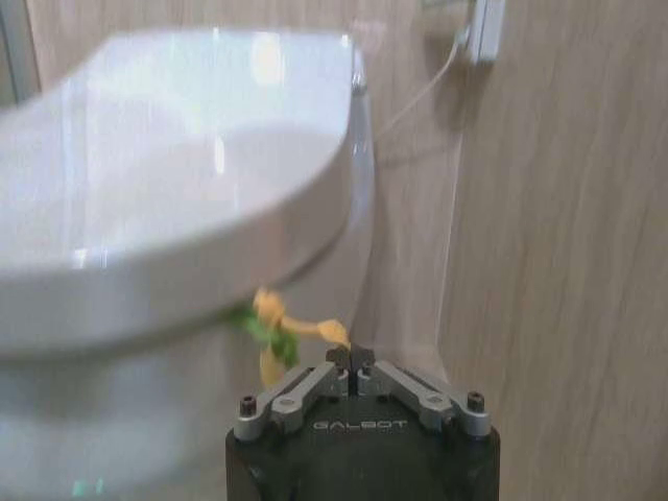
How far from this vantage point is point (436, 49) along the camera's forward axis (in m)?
0.706

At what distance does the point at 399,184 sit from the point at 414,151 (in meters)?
0.063

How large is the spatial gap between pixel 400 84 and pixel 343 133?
1.462ft

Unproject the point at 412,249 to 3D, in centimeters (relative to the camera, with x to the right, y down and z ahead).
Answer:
(17.3, -1.4, 79.8)

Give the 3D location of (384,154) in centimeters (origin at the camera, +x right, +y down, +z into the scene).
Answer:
(10.2, -17.6, 76.3)

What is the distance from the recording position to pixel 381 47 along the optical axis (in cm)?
71.6

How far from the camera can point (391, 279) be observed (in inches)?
32.06

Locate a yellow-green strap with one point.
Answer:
(278,332)

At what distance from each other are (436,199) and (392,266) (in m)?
0.154

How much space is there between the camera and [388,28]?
707 millimetres

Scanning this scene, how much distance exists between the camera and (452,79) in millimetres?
714

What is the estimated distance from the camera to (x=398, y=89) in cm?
73.1

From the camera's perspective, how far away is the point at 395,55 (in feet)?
2.357

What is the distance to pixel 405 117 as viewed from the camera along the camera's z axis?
0.739 metres
